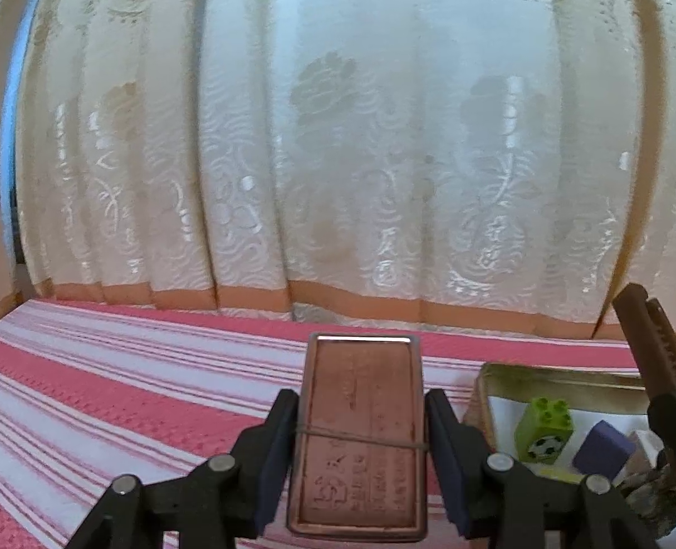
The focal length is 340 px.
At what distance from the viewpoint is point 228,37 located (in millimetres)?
272

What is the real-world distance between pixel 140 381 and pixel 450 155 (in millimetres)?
382

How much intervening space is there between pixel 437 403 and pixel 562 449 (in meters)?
0.17

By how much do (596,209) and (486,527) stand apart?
412mm

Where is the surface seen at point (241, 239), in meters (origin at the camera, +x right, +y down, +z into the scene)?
(-0.104, -0.039, 0.360)

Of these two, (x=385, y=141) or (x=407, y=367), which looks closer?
(x=407, y=367)

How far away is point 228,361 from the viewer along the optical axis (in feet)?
1.03

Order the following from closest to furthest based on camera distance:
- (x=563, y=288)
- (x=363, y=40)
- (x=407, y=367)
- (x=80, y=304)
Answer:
1. (x=407, y=367)
2. (x=363, y=40)
3. (x=563, y=288)
4. (x=80, y=304)

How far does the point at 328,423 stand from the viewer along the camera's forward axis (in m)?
0.10

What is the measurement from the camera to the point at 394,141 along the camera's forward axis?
1.024 ft

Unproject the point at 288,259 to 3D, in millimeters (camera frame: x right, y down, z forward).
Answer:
(-59, -18, 402)

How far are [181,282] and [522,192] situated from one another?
40.7 cm

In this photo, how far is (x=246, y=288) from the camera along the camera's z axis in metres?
0.39

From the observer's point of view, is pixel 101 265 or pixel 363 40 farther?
pixel 101 265

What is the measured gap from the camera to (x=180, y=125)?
311 mm

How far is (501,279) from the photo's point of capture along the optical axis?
365 millimetres

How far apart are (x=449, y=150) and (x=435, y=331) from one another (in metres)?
0.21

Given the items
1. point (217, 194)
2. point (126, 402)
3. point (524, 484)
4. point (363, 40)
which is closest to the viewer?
point (524, 484)

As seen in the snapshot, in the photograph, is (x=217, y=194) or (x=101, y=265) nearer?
(x=217, y=194)

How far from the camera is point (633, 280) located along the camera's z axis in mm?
335

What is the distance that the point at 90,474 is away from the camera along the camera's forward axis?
0.16m

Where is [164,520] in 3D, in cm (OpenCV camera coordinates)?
(-4.4, 5.8, 5.9)

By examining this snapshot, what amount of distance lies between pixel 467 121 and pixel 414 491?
1.119ft
